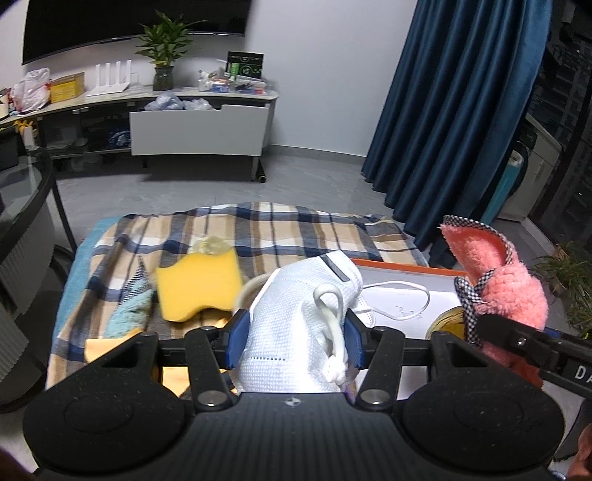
Input: Say which is nearer to the lens: the object at (296,314) or the yellow sponge at (197,286).
Output: the object at (296,314)
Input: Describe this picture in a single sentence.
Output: A black gripper holds up a bundle of pale fabric over a cluttered table in a room with a low media unit, a wall-mounted screen and a long curtain.
Input: Which is farther from the spot the photo was taken from, the box at (407,292) or the blue-striped cloth at (129,314)?
Output: the box
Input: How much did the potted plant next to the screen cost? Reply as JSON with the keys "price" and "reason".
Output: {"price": null, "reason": "The photo doesn't show what the plant cost, so I can't tell."}
Input: Determine the physical width of the yellow sponge at (197,286). [m]
Output: around 0.060 m
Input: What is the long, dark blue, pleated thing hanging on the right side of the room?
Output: It is a curtain.
